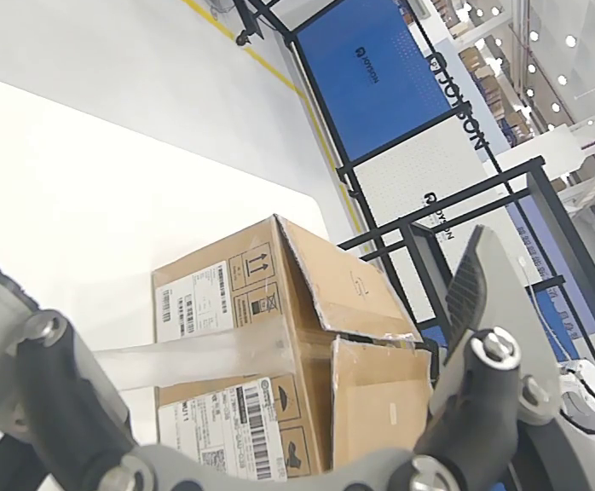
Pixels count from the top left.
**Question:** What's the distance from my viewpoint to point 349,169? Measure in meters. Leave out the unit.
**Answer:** 3.475

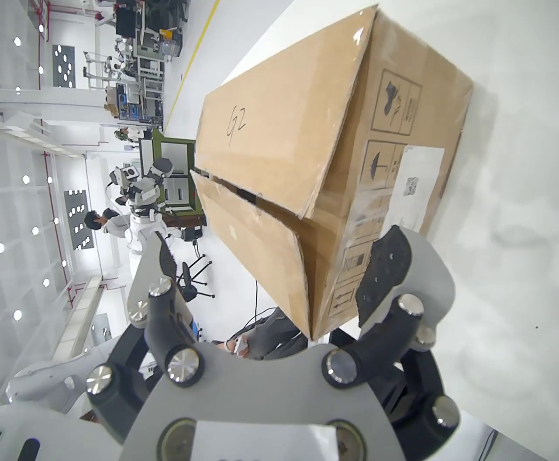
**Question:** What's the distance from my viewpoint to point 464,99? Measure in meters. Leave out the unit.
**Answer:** 0.161

